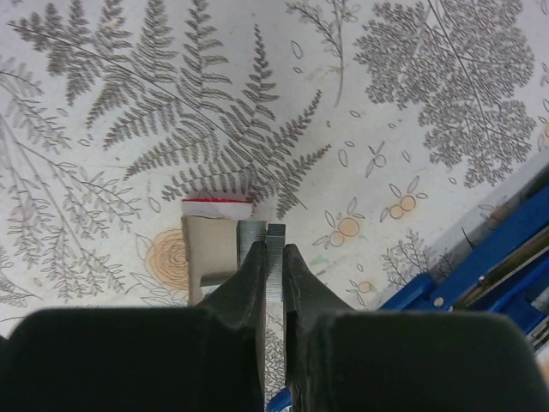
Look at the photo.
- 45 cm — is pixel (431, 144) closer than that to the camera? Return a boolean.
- true
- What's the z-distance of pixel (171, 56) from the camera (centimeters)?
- 16.0 cm
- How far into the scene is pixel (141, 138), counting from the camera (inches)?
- 6.7 in
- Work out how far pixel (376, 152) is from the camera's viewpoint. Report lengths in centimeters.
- 18.3 cm
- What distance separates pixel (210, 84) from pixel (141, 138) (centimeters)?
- 4.5 cm
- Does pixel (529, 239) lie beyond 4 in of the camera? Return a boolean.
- true
